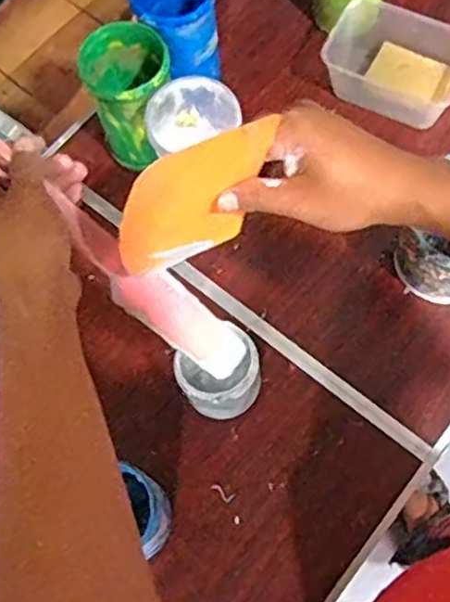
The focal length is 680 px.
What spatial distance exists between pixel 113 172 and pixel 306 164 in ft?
1.63

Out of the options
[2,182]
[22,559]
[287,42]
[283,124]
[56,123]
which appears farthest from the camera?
[56,123]

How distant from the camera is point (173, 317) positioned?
0.52m

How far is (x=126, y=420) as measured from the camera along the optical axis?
72.8cm

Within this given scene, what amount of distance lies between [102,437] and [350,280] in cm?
46.6

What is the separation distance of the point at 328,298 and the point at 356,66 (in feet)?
1.10

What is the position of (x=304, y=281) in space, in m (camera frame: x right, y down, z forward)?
(0.092, -0.022, 0.785)

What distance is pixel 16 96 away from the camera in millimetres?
1570

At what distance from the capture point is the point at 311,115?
15.78 inches

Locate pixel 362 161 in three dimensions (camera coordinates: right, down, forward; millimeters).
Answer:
(81, -81, 398)

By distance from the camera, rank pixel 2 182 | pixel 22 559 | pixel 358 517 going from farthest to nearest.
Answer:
pixel 358 517 > pixel 2 182 > pixel 22 559

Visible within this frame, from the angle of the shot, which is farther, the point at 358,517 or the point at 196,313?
the point at 358,517

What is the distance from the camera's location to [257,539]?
2.303 feet

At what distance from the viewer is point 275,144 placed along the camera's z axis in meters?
0.40

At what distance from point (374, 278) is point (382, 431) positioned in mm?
174

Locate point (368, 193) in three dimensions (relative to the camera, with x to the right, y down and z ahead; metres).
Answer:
(0.085, -0.063, 0.400)

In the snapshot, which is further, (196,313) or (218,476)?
(218,476)

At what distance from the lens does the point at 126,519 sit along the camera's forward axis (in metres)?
0.35

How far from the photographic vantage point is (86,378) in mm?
394

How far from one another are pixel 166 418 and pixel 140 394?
0.124ft

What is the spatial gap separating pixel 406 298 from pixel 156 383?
11.60 inches

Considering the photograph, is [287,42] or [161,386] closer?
[161,386]

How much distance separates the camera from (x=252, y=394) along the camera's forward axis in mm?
741
